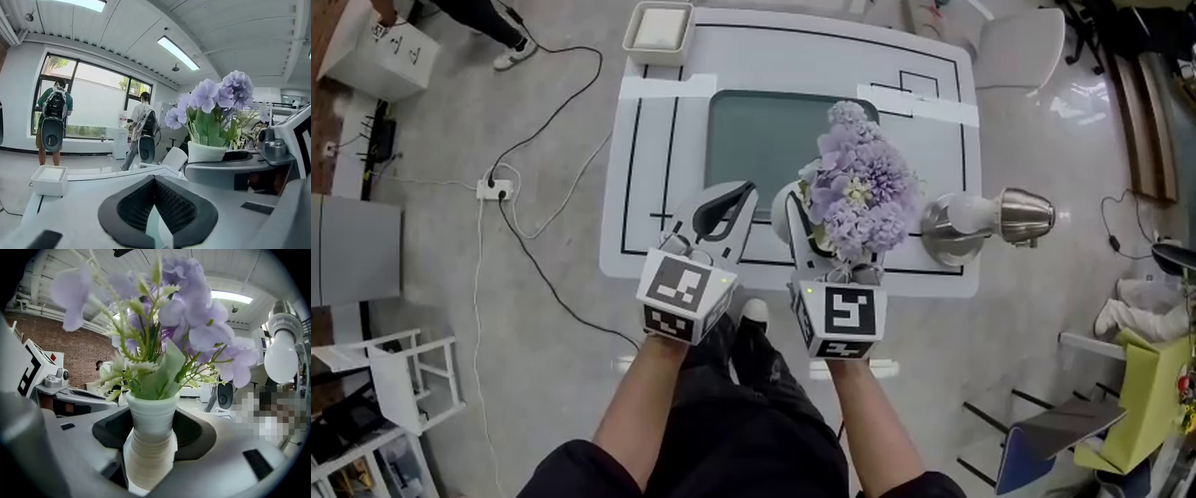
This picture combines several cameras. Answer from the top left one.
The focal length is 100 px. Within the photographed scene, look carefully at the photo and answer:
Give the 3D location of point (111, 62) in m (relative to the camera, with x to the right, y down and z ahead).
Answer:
(-1.211, -1.755, 2.369)

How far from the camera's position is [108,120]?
2.772 meters

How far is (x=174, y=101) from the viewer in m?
4.035

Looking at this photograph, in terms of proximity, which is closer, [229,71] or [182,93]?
[229,71]

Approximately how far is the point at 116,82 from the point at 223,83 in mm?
3229

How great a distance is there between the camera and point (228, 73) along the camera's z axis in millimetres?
2348

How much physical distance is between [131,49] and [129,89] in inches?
48.45

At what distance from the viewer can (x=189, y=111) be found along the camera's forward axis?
14.6cm

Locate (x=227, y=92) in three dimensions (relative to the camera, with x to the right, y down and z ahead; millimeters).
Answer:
(104, -47, 123)

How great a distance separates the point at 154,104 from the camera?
3.416 metres

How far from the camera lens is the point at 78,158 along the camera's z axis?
6.570ft

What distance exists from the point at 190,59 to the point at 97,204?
240.3 cm

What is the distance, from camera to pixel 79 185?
32.5cm

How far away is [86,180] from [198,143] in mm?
519

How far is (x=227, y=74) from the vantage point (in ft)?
7.805

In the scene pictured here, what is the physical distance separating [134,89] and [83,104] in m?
1.683

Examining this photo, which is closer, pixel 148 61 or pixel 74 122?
pixel 74 122

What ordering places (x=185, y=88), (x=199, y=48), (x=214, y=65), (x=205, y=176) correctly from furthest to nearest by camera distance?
(x=185, y=88)
(x=214, y=65)
(x=199, y=48)
(x=205, y=176)

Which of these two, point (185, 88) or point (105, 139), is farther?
point (185, 88)

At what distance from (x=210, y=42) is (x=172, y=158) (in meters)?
2.256

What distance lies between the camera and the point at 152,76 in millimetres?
3159

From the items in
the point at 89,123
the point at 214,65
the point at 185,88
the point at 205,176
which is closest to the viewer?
the point at 205,176

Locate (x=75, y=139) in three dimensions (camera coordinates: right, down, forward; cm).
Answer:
(-215.8, 38.7, 221.9)
